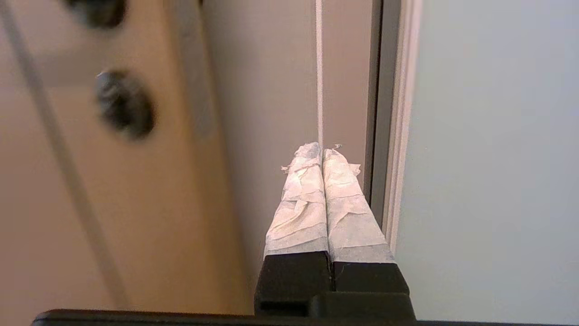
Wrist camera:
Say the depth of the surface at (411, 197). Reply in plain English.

Somewhere near 0.435 meters.

